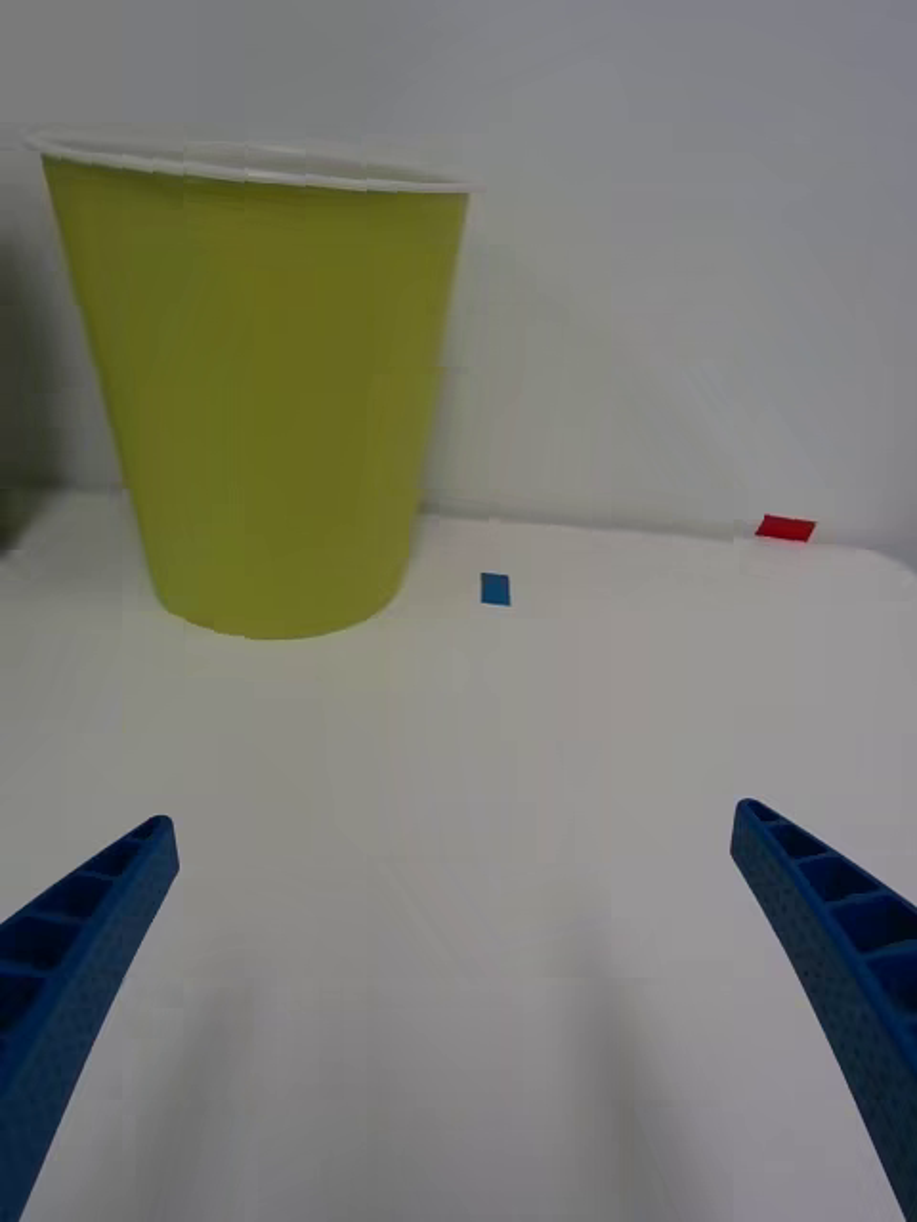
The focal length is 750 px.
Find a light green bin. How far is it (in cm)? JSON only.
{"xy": [268, 375], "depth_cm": 32.6}
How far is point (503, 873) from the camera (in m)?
0.302
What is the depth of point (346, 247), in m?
0.299
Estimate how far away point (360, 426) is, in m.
0.360
